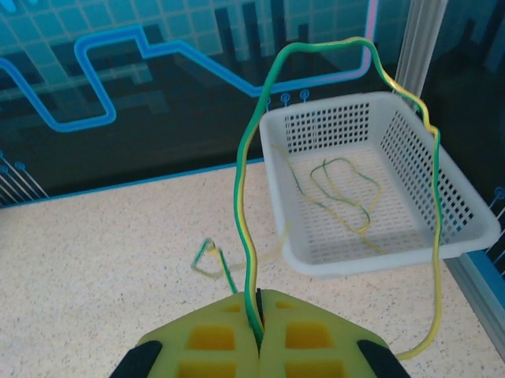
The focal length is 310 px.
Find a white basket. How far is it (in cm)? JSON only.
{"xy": [371, 129], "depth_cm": 61.3}
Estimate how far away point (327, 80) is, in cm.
56.5
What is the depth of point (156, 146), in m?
0.633
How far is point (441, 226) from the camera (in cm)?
44.7
